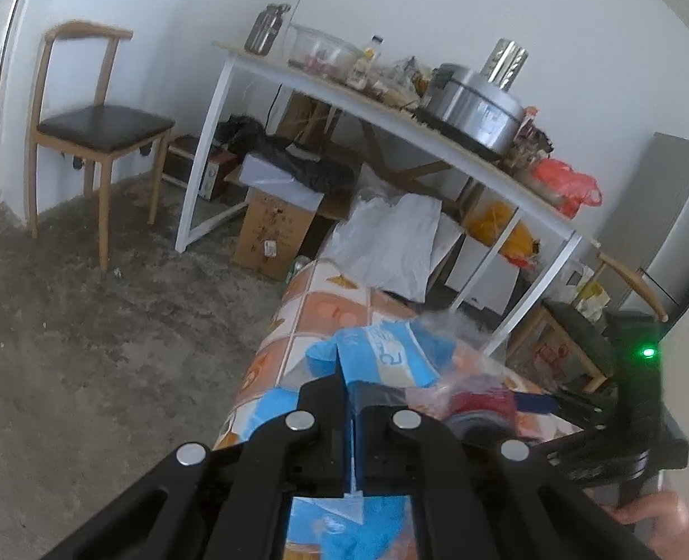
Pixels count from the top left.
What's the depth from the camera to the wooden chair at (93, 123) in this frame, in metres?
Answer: Roughly 0.743 metres from the viewpoint.
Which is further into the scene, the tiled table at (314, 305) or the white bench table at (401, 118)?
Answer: The white bench table.
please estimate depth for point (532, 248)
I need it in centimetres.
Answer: It's roughly 197.9 centimetres from the lens.
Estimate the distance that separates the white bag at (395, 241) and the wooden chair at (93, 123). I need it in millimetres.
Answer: I get 1203 millimetres.
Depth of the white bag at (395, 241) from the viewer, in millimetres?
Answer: The depth is 1405 millimetres.
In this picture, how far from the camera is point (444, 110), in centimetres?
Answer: Close to 79.6 centimetres.
